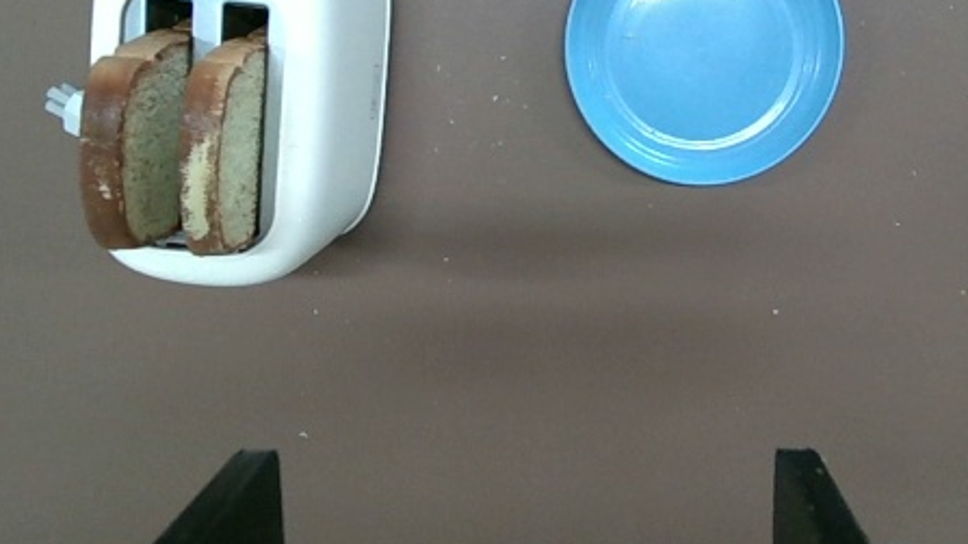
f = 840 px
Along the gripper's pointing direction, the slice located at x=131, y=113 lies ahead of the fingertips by 23.9 centimeters.
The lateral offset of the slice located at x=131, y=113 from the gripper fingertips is 20.6 centimeters left.
